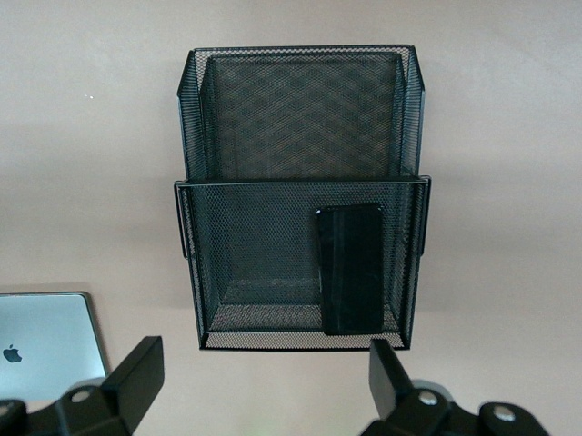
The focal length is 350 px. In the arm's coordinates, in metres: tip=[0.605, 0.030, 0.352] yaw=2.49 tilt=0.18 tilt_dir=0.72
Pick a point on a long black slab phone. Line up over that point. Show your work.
Long black slab phone: at (348, 269)
Going straight down, the gripper lands at: (288, 215)
Offset right in the image ≈ 0.066 m
Offset up in the image ≈ -0.060 m
Image right, in the arm's axes = (cos(yaw), sin(yaw)) = (cos(2.49), sin(2.49)) = (-0.795, 0.606)
Image up, in the arm's axes = (-sin(yaw), cos(yaw)) = (-0.606, -0.795)
Move = offset right * image right + offset up * image up = 0.066 * (-0.795, 0.606) + (-0.060) * (-0.606, -0.795) = (-0.016, 0.088) m
New position = tip + move = (0.605, 0.030) + (-0.016, 0.088) = (0.589, 0.118) m
Distance to move = sqrt((-0.016)^2 + 0.088^2) = 0.089 m
Lined up before the move (within 0.02 m)? 0.089 >= 0.02, so no
